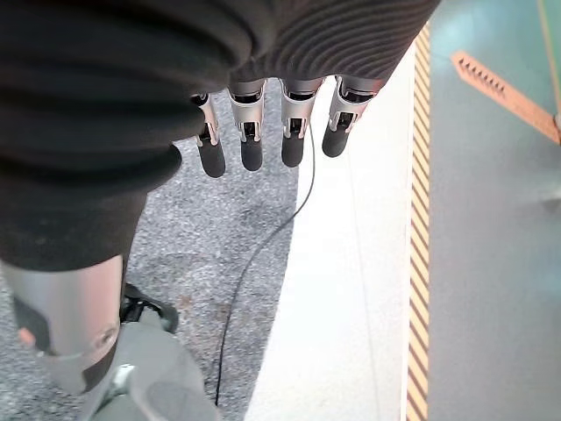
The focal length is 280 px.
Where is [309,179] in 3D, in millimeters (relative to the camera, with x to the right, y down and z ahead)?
(112, -126, 744)

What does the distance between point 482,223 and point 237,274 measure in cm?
96.3

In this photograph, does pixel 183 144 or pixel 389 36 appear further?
pixel 183 144

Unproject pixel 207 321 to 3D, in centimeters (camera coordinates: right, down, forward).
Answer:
(-12.5, 19.4, 56.0)

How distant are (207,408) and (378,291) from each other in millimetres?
618

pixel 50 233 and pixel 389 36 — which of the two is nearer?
pixel 50 233

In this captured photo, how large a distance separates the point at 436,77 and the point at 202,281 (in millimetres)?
1226

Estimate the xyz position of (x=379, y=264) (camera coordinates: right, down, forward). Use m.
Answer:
(0.318, 0.110, 0.788)

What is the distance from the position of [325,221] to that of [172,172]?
2.286ft

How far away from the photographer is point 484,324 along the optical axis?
2.997ft

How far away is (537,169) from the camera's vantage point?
1.261m

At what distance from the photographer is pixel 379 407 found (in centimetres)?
69.7

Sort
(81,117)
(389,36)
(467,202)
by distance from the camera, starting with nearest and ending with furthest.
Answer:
1. (81,117)
2. (389,36)
3. (467,202)

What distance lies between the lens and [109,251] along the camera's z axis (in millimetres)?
55

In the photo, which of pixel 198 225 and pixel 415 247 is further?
pixel 415 247

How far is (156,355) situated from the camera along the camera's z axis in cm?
29.5

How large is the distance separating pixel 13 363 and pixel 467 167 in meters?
1.400

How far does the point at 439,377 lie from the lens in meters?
0.794

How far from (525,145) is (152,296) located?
5.489ft

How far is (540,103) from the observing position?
1427mm

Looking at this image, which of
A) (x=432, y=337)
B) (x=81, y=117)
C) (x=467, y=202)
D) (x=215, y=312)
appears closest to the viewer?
(x=81, y=117)

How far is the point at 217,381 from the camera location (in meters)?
0.551

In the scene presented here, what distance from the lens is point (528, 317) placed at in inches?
39.79
